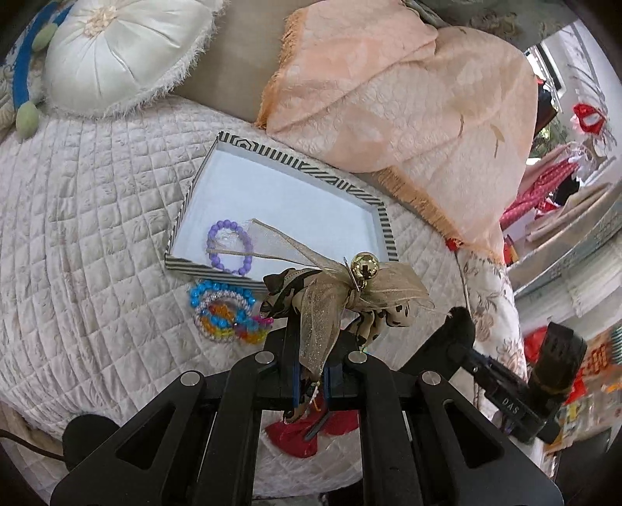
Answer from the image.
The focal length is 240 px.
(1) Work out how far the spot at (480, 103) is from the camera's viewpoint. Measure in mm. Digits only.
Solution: 385
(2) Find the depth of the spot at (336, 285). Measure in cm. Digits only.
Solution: 10.3
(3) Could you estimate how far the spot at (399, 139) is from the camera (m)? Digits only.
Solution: 0.420
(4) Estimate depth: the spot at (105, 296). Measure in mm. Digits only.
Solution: 176
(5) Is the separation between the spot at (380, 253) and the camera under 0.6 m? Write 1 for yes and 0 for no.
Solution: 1
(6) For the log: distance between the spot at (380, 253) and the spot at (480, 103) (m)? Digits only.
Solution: 0.473
